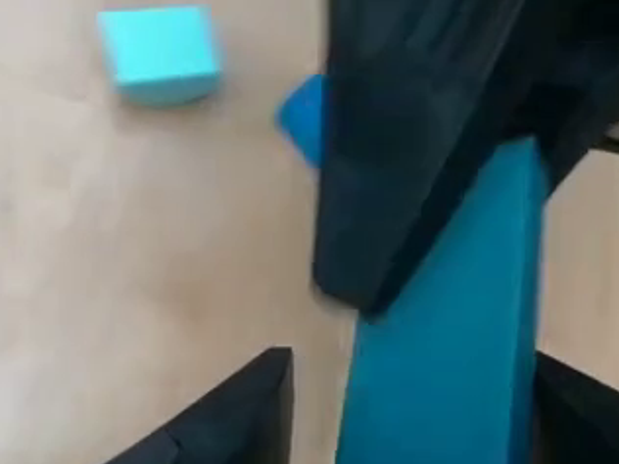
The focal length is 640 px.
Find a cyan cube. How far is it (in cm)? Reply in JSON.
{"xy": [159, 53], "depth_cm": 21.7}
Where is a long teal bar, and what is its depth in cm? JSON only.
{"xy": [433, 406], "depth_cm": 8.2}
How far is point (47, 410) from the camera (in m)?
0.189
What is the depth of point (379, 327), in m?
0.090
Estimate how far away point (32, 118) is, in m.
0.212
